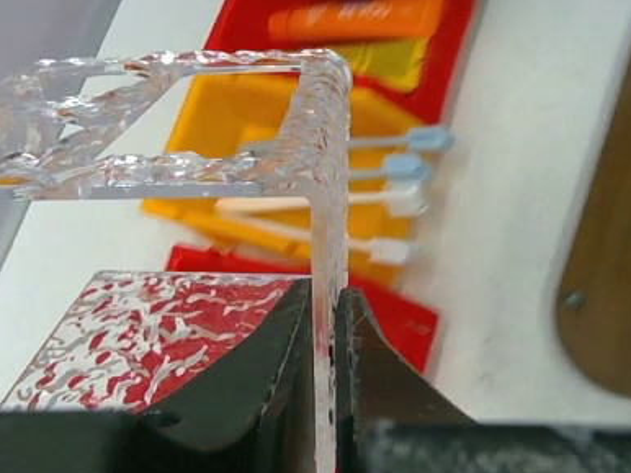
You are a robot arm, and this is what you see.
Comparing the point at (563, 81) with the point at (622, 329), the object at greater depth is the point at (563, 81).
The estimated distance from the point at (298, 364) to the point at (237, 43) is forty-five centimetres.
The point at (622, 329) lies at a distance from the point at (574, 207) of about ten centimetres.
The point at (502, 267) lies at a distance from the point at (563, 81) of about fifteen centimetres.
